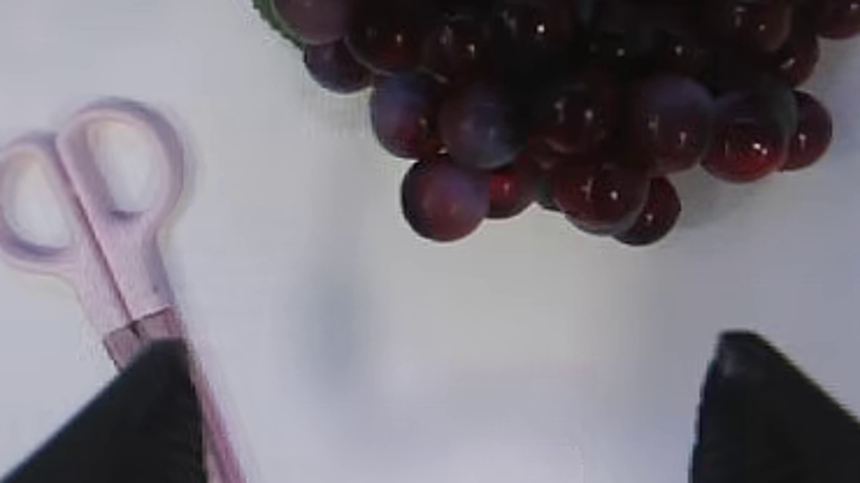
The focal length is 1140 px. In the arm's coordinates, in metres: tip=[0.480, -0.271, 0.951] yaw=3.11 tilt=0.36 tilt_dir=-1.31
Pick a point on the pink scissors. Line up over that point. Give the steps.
Pink scissors: pixel (103, 244)
Where the gripper would land: (490, 209)
Error right in the picture: about -0.099 m
Error up in the picture: about -0.017 m
Picture right, in the arm's axes = (cos(yaw), sin(yaw)) = (cos(3.11), sin(3.11)) = (-1.000, 0.032)
Picture up, in the arm's axes = (-sin(yaw), cos(yaw)) = (-0.032, -1.000)
Move = error right * picture right + error up * picture up = -0.099 * (-1.000, 0.032) + (-0.017) * (-0.032, -1.000) = (0.100, 0.014) m
Target = tip + move = (0.480, -0.271) + (0.100, 0.014) = (0.580, -0.257) m
Distance to move = sqrt(0.100^2 + 0.014^2) = 0.101 m
Lined up already (within 0.02 m)? 0.101 >= 0.02, so no
